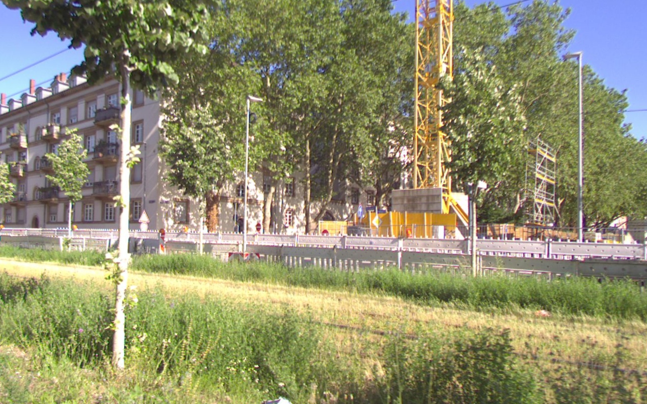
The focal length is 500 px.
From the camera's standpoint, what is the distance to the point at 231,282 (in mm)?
14359

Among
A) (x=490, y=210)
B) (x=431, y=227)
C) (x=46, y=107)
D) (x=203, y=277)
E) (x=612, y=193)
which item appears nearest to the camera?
(x=203, y=277)

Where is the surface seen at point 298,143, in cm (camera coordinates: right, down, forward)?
(-206, -450, 4025)

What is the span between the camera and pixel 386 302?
37.6 feet

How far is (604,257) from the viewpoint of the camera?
1385 centimetres

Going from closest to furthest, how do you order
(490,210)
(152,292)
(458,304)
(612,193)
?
(458,304) → (152,292) → (490,210) → (612,193)

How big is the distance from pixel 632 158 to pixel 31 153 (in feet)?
244

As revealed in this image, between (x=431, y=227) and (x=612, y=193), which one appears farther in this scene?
(x=612, y=193)

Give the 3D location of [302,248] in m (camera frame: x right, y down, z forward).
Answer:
(-0.71, 1.51, 16.52)

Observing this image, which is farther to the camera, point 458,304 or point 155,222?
point 155,222

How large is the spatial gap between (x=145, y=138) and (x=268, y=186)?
1377 centimetres

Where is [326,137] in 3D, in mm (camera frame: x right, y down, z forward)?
(113, -5836, 47301)

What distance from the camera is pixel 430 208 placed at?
1415 inches

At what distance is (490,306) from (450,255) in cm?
330

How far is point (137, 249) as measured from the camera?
72.8 ft

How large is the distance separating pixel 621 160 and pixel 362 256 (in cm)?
6698

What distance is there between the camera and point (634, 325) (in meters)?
9.03

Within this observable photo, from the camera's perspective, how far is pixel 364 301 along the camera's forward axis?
37.9 ft

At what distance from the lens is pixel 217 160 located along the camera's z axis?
19644 mm

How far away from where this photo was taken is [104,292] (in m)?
11.5

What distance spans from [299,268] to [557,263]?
24.7 ft

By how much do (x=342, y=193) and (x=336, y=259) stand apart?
45.0 m

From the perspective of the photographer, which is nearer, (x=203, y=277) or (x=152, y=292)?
(x=152, y=292)
